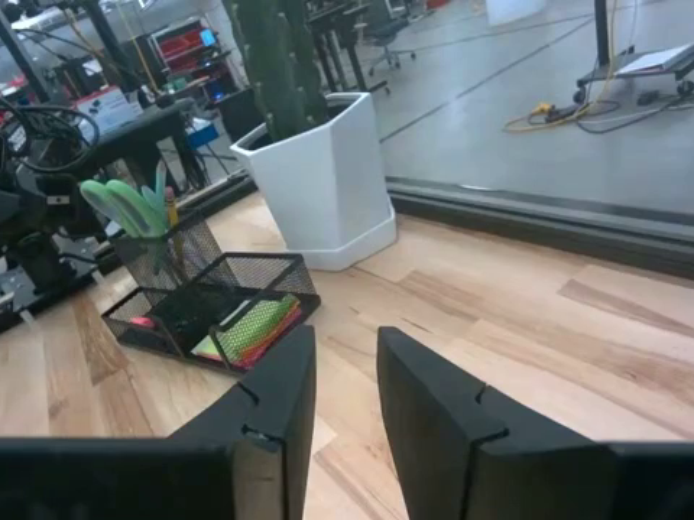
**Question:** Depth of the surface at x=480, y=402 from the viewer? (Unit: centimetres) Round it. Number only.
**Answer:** 7

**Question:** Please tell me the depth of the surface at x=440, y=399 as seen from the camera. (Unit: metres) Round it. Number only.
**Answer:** 0.07

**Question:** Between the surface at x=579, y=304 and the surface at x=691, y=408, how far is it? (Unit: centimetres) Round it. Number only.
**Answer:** 9

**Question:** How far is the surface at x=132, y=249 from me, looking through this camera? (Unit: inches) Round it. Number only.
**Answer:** 17

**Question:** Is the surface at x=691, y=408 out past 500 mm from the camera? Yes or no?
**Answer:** no

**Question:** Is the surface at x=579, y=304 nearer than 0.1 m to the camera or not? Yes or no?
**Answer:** no

